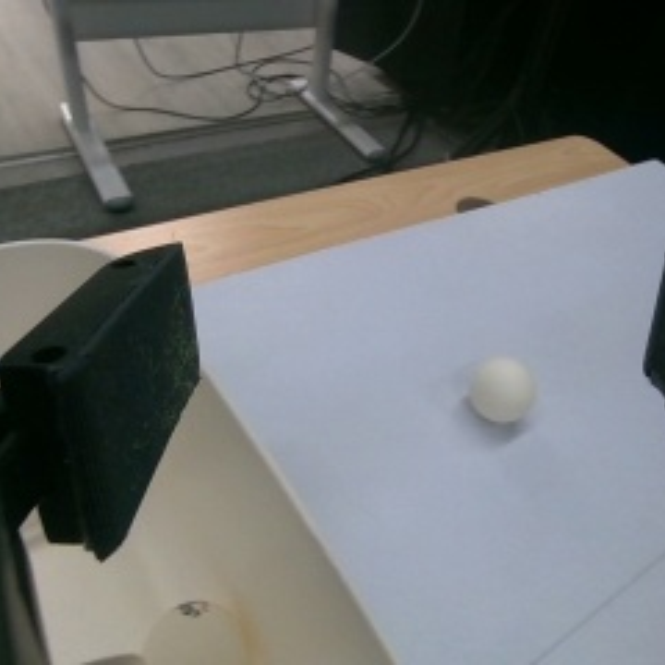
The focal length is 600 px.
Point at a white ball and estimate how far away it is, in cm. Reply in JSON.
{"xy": [500, 383], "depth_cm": 35.1}
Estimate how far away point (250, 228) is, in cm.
50.1
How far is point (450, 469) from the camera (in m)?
0.342
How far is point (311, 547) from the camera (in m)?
0.149
